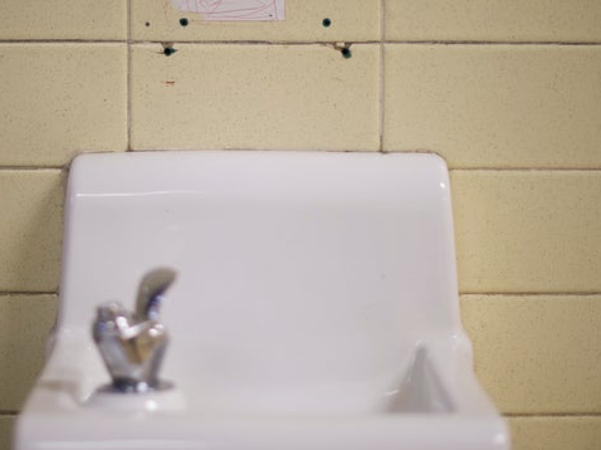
[INFO] 3D dist the chrome faucet spout located at (135, 336) to the point at (239, 277) (inches): 5.3
[INFO] the chrome faucet spout distance from lens (inches): 30.1
[INFO] range to the point at (504, 244) (inches): 36.8
